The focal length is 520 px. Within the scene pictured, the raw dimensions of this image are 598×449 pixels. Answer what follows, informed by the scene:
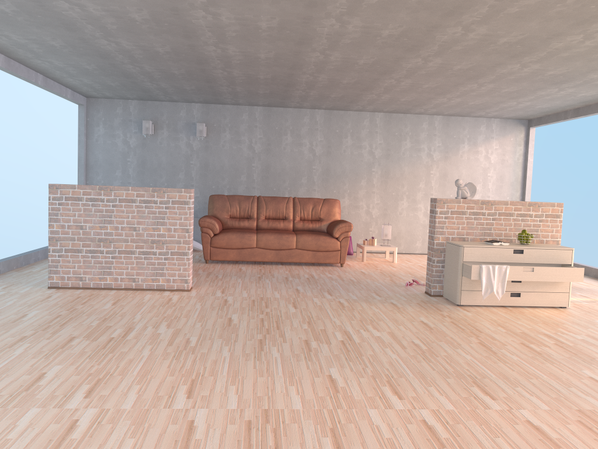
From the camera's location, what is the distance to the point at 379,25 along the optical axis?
4269mm

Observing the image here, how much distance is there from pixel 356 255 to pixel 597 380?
545 cm

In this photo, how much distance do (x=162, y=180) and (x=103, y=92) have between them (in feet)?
5.50

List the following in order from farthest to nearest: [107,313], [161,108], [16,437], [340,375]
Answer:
[161,108] → [107,313] → [340,375] → [16,437]

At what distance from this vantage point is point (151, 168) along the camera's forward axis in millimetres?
8796

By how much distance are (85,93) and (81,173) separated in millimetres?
1333

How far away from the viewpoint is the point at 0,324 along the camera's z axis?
390 centimetres

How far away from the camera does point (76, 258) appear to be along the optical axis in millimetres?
5239

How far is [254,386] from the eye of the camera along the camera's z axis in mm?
2894

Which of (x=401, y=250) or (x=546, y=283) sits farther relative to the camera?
(x=401, y=250)

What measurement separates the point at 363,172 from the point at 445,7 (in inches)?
210

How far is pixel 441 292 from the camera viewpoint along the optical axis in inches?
219

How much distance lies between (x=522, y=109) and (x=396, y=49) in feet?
13.5

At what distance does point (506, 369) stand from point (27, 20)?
4.73 metres

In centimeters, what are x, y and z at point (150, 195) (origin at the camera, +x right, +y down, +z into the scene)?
(-151, -29, 525)

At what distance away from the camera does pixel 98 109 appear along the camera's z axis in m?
8.66

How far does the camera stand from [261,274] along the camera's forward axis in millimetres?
6558

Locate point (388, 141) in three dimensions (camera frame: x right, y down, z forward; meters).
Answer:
(1.57, -1.45, 9.09)

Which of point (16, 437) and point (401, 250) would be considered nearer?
point (16, 437)

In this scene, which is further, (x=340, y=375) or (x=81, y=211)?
(x=81, y=211)

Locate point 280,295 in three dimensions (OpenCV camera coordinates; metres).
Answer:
(-0.20, 0.73, 5.33)

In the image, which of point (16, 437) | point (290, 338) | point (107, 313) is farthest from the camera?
point (107, 313)

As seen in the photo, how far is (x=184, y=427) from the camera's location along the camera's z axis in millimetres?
2375
